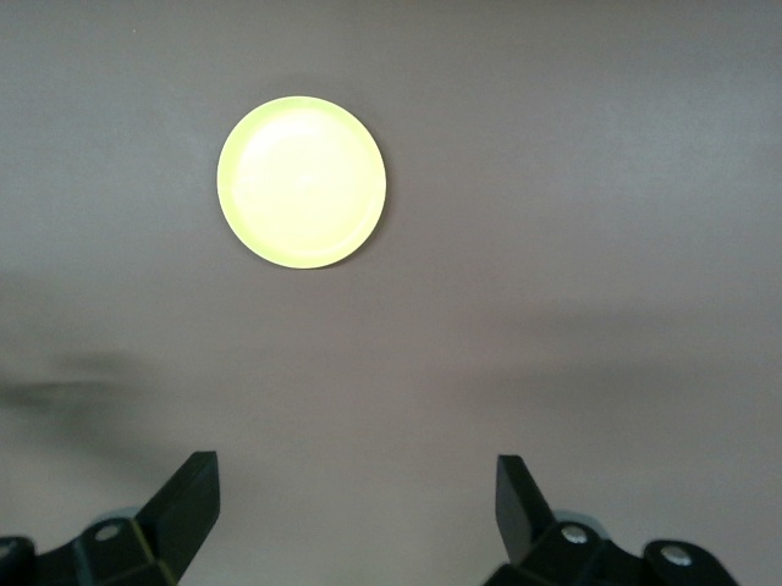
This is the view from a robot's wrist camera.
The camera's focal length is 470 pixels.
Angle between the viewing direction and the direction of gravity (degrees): 9°
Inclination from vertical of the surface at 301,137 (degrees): 87°
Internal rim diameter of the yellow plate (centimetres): 16.8 centimetres
